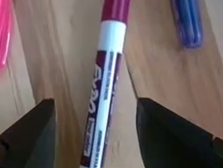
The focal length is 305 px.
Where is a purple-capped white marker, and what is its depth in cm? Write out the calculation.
Pixel: (104, 58)
Edge pixels: (94, 73), (117, 77)
Size in the image = sqrt((117 - 94)^2 + (77 - 73)^2) = 23 px
True size ≈ 1.0 cm
Distance from the camera = focal length * true size / size in the image = 305 * 1.0 / 23 = 13.3 cm
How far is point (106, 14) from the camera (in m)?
0.134
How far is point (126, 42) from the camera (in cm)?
14.1
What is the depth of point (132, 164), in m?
0.133
